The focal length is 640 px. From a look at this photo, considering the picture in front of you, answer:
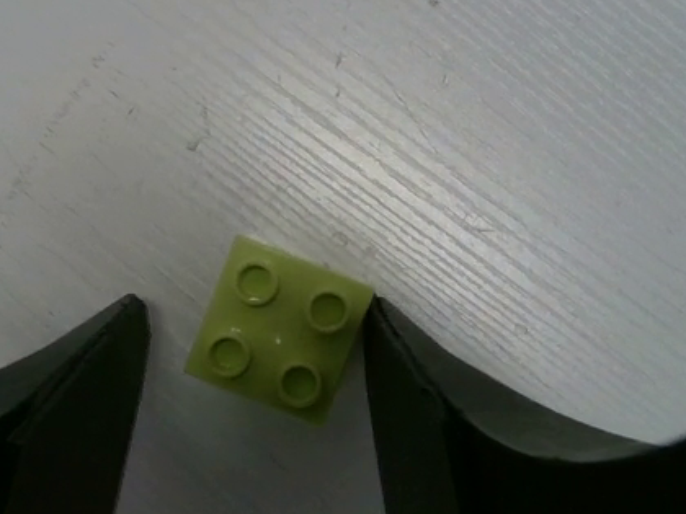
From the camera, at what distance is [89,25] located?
0.151 meters

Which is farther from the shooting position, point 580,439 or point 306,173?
point 306,173

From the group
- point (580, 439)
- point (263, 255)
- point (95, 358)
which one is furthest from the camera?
point (263, 255)

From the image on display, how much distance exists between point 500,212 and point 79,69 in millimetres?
107

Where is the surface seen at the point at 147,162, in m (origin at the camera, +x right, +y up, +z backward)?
(-0.047, 0.023, -0.151)

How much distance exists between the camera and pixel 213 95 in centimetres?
15.2

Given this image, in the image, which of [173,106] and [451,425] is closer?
[451,425]

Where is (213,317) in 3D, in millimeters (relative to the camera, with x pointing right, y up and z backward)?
(-27, -13, -133)

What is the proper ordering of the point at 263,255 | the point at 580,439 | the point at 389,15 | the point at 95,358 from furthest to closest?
the point at 389,15 → the point at 263,255 → the point at 95,358 → the point at 580,439

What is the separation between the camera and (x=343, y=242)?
0.152m

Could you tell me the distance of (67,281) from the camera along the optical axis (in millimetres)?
150

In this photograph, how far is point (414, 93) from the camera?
15.3 centimetres

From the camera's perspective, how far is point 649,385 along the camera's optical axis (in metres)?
0.154

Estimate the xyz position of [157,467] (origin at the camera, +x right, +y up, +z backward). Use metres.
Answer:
(-0.044, -0.050, -0.150)

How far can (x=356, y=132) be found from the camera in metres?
0.153

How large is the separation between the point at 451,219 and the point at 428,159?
0.60 inches

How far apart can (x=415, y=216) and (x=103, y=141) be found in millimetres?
77

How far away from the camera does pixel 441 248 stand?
0.153 metres

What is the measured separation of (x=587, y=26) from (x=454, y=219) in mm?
55

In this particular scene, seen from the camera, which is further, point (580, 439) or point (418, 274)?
point (418, 274)

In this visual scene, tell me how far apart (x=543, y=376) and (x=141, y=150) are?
109 millimetres

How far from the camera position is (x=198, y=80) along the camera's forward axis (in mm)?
151

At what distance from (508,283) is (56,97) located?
118 millimetres
